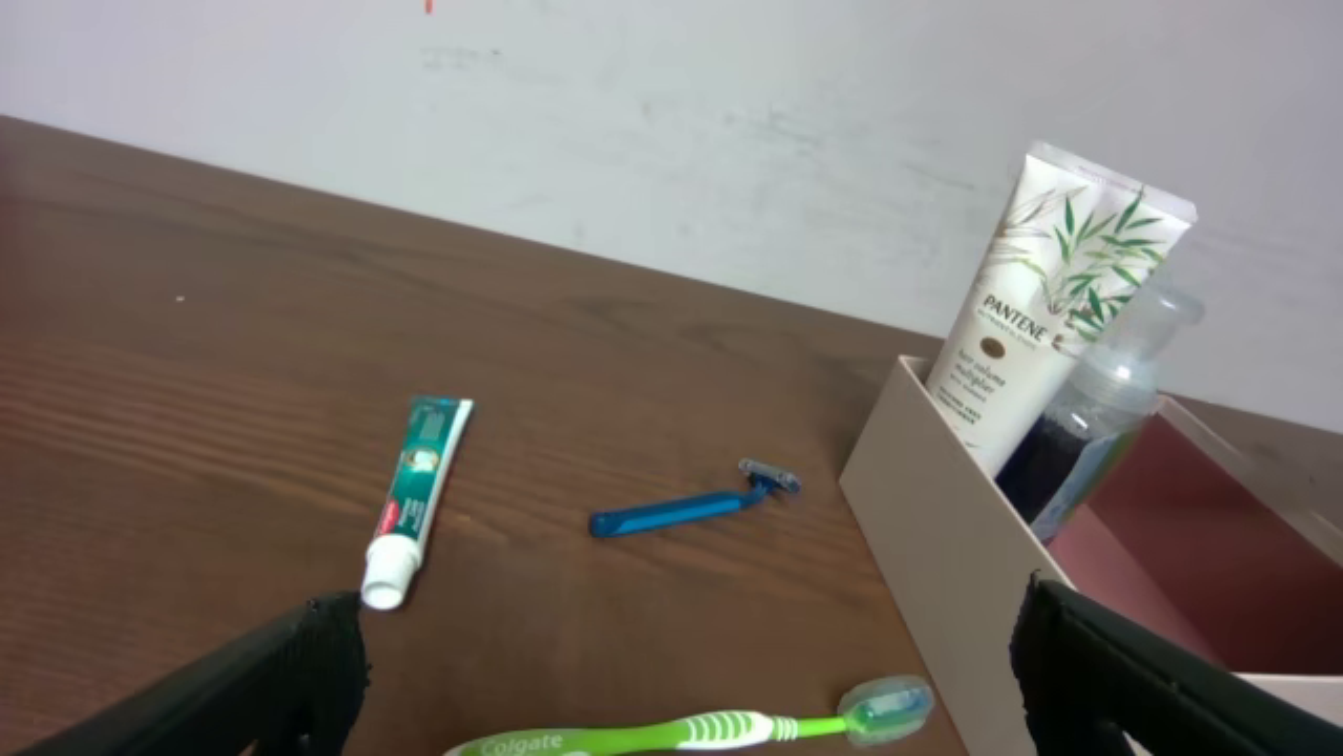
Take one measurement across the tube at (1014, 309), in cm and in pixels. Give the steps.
True size ≈ 12.4 cm
Edges: (938, 406), (1119, 177)
Size in pixels = √((1119 - 938)² + (406 - 177)²) = 292 px
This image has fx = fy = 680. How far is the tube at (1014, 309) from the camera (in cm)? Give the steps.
Depth = focal length · true size / size in pixels = 680 · 12.4 / 292 = 28.9 cm
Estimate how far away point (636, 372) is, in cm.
46.6
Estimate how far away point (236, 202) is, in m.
0.53
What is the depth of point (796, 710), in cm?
27.8
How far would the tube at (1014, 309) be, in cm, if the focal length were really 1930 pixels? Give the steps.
Depth = focal length · true size / size in pixels = 1930 · 12.4 / 292 = 82.0 cm
